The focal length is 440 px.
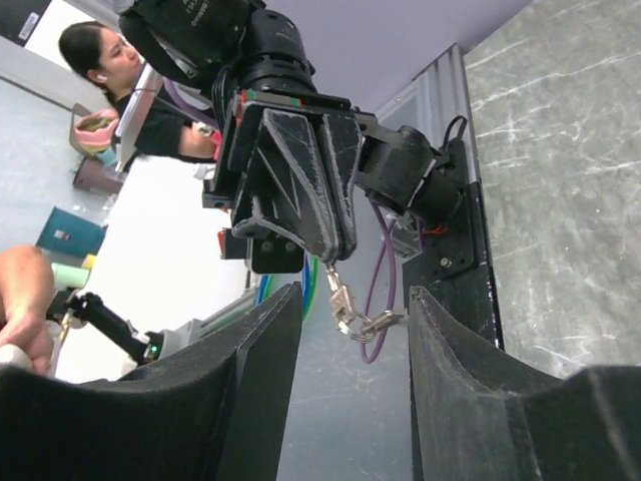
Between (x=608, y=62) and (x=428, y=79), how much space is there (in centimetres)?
30.8

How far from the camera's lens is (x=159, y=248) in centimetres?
246.3

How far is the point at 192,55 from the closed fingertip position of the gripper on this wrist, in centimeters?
19.7

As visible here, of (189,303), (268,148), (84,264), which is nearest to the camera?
(268,148)

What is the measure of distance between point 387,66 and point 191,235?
193.1 centimetres

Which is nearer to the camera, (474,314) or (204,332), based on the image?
(474,314)

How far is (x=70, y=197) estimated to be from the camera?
2900mm

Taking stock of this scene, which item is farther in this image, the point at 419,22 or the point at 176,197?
the point at 176,197

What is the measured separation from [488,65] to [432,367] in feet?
2.034

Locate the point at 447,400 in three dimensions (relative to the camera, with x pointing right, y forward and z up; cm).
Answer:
(1.9, 6.3, -2.4)

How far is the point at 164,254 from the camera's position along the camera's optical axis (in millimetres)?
2442

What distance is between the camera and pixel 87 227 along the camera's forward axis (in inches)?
102.63

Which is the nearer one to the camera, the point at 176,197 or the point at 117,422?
the point at 117,422

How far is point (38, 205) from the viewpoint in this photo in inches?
109.60

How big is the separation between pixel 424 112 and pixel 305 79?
0.446m

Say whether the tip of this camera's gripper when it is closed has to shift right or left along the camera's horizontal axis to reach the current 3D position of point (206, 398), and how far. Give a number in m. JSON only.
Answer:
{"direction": "left", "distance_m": 0.027}

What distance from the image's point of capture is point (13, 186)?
9.055 ft

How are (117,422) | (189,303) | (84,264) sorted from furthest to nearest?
(84,264), (189,303), (117,422)

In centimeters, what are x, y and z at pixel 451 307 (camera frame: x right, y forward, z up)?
(14.9, 48.2, -7.6)

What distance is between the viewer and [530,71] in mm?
518

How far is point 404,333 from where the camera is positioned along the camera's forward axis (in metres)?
0.527

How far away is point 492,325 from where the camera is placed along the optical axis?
1.406 feet

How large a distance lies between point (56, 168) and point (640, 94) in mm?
3238

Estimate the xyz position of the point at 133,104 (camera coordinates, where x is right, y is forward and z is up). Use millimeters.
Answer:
(-357, 879, 262)

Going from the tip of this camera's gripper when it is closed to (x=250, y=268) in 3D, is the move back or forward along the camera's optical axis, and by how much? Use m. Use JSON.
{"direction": "forward", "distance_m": 0.178}

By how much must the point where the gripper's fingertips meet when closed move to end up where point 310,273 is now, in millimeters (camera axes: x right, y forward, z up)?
(-26, 592, -37)

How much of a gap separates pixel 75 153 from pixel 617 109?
129.47 inches
